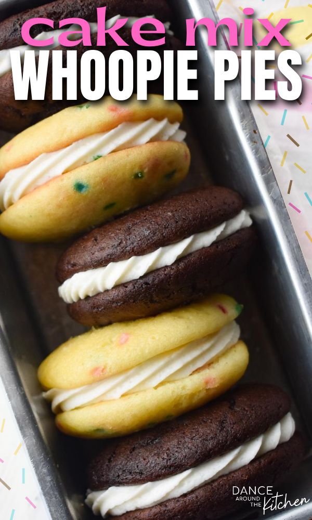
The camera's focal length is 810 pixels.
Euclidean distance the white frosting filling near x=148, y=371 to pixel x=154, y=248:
4 centimeters
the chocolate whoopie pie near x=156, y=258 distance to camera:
27 centimeters
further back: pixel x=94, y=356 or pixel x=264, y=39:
pixel x=264, y=39
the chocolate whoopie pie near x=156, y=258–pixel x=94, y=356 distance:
4 centimeters
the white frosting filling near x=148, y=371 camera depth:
28 centimeters
